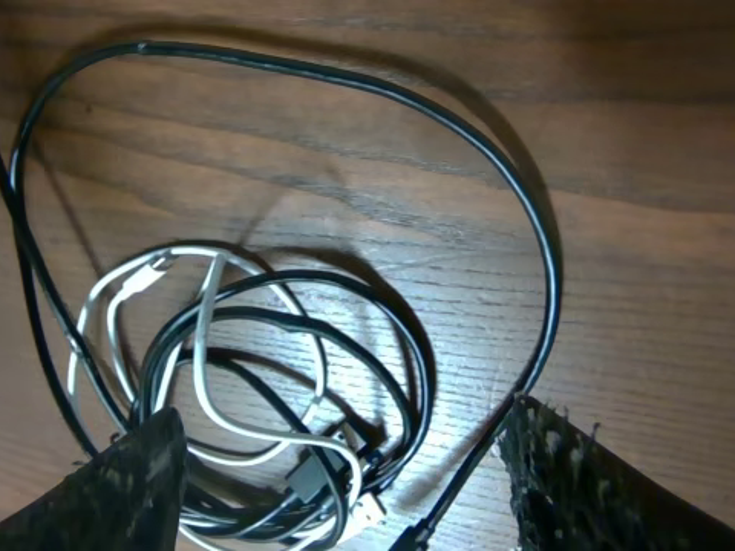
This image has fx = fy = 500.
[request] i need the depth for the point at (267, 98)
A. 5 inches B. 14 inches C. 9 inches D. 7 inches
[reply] D. 7 inches
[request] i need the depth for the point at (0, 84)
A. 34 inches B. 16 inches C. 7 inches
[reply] C. 7 inches
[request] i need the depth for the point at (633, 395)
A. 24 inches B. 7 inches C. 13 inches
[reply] B. 7 inches
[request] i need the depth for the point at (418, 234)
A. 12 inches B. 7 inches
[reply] B. 7 inches
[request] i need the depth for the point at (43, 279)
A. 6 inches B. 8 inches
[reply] B. 8 inches
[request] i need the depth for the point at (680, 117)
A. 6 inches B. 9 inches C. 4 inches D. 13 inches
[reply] A. 6 inches
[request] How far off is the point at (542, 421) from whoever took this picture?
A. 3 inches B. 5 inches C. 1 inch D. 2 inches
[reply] A. 3 inches
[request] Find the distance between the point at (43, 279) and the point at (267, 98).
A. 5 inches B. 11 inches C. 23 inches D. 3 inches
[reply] A. 5 inches
